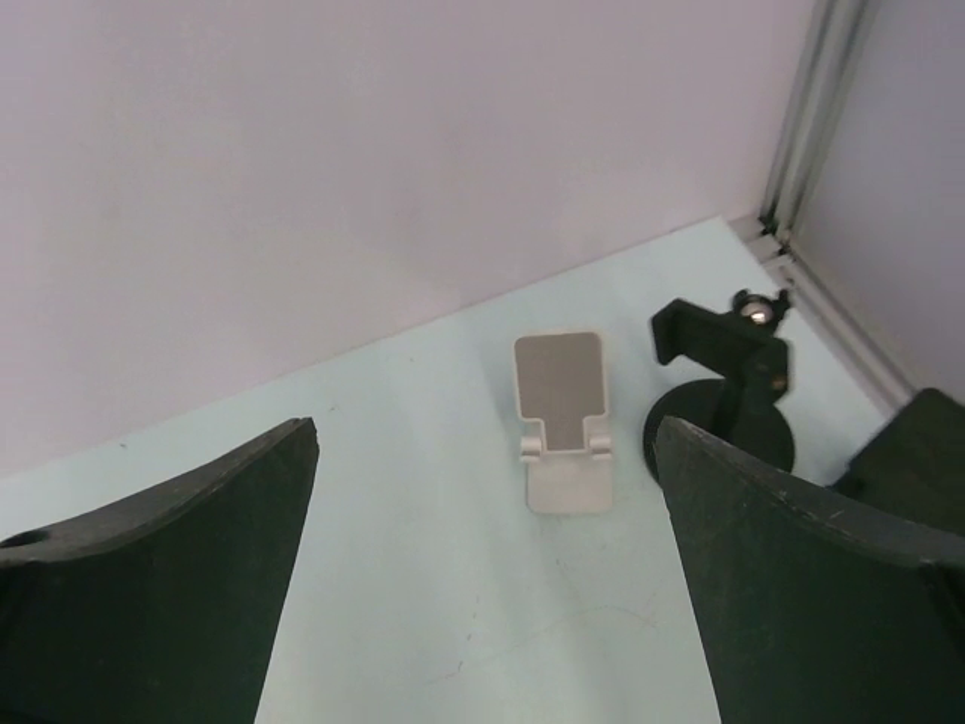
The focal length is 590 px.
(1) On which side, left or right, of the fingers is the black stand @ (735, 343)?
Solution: right
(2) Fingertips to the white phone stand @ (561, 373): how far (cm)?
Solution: 26.4
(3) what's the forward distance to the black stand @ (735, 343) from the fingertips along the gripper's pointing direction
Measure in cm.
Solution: 11.9
